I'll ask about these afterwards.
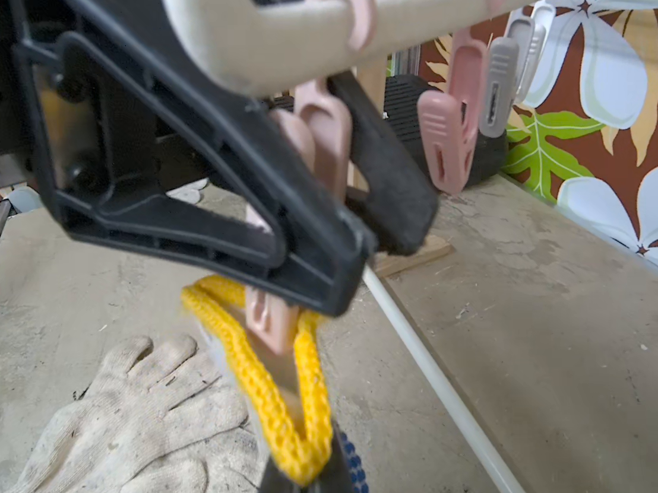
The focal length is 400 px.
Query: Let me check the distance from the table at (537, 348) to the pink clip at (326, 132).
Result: 37.3 centimetres
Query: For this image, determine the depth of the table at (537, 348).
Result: 38.6 centimetres
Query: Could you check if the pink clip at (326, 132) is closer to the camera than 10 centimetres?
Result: Yes
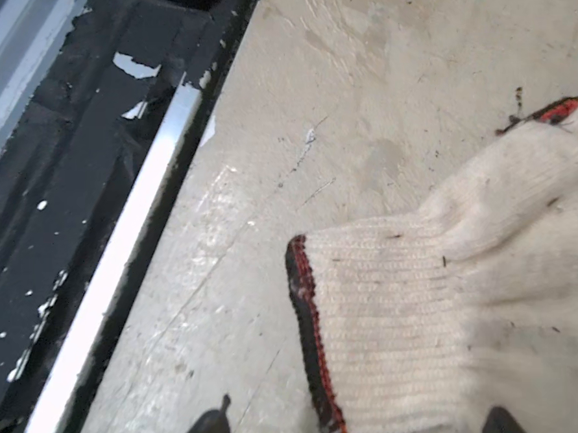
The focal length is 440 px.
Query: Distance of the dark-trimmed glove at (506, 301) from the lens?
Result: 14.8 centimetres
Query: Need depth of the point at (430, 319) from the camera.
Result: 15.0 centimetres
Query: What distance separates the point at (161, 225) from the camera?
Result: 16.7 centimetres
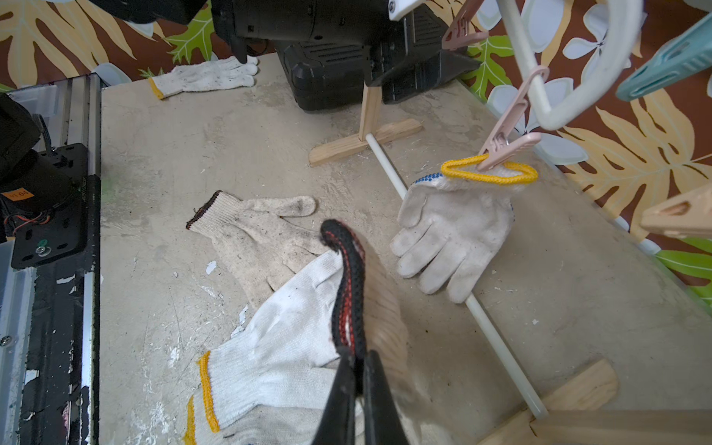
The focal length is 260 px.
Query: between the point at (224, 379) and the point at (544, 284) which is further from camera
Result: The point at (544, 284)
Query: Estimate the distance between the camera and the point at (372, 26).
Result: 18.4 centimetres
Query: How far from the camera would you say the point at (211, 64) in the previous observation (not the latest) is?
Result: 18.3 centimetres
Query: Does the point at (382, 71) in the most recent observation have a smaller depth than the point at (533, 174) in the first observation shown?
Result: Yes
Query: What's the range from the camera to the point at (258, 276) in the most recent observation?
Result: 33.6 centimetres
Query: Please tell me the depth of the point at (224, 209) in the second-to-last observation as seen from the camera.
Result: 16.7 centimetres
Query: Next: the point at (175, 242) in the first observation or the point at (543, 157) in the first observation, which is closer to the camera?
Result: The point at (175, 242) in the first observation
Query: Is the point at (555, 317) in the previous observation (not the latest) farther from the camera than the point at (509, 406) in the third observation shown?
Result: No
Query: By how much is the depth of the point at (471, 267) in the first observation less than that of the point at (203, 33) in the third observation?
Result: 8.9 centimetres
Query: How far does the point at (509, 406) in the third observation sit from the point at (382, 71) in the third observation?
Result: 34.5 centimetres
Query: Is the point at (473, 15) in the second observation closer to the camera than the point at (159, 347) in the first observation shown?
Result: Yes
